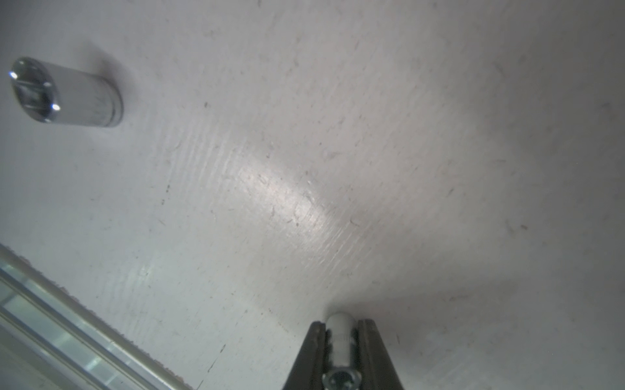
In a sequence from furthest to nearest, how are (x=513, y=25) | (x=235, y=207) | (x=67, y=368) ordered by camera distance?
(x=67, y=368) → (x=235, y=207) → (x=513, y=25)

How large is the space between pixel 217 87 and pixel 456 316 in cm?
12.7

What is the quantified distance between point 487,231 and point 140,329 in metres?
0.178

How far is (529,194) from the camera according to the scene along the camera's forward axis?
0.075 metres

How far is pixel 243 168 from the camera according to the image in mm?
90

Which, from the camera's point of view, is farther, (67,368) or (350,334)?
(67,368)

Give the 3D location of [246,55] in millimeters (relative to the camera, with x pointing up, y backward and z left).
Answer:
(50, -80, 28)

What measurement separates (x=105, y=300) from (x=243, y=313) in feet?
0.279

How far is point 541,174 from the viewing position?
0.240ft

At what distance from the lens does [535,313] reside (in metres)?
0.083

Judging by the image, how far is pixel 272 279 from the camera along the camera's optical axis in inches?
3.91

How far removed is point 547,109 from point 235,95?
10.6 centimetres

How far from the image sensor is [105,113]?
0.292 ft

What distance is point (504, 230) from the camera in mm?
79

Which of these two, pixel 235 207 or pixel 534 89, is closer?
pixel 534 89

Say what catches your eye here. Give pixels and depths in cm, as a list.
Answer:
- small socket [339, 337]: 8.2 cm

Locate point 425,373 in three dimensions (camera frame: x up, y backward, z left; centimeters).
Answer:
(-7.0, -9.5, -4.4)

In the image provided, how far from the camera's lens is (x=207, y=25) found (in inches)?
3.13
